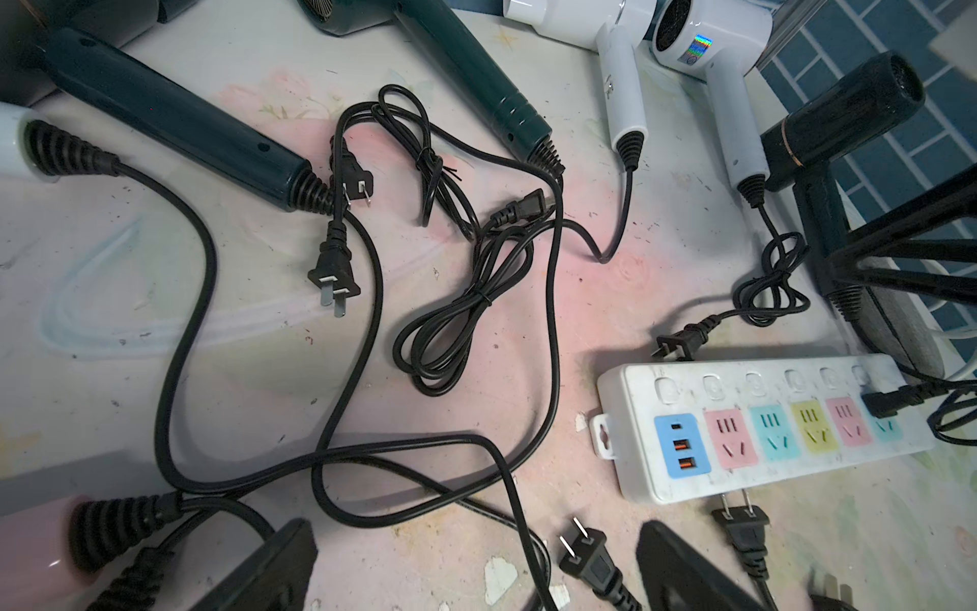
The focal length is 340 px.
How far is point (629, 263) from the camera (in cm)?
28.8
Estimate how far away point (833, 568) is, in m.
0.247
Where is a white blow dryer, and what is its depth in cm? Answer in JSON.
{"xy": [710, 34], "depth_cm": 36.9}
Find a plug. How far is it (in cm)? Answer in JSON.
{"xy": [331, 276], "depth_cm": 18.0}
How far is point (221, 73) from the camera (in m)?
0.233
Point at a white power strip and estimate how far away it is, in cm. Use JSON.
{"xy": [700, 429], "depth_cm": 21.2}
